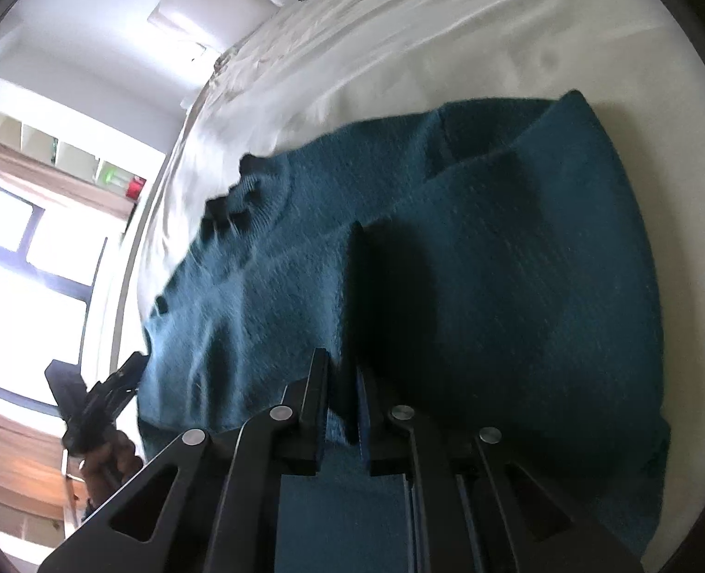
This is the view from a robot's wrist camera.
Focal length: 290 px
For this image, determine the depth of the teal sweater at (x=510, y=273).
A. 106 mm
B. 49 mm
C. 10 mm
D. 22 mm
A
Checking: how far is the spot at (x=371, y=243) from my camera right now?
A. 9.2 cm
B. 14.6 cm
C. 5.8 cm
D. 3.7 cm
B
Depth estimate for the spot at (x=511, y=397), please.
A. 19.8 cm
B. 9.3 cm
B
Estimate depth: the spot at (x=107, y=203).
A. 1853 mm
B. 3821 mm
A
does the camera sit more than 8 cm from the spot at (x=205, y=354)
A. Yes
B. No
A
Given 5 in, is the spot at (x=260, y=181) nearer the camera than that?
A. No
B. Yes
A
